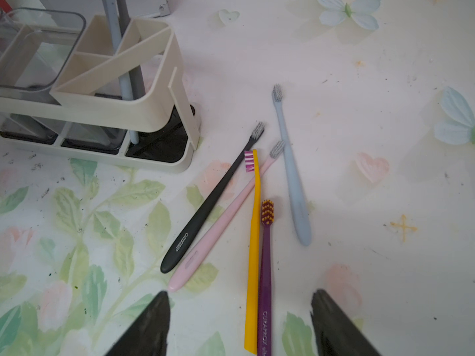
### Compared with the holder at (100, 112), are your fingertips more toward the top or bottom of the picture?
bottom

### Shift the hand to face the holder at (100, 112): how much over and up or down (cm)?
left: 10.6, up: 5.1

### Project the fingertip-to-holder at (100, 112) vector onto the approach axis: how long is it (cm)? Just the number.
10.4

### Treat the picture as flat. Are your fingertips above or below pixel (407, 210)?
below

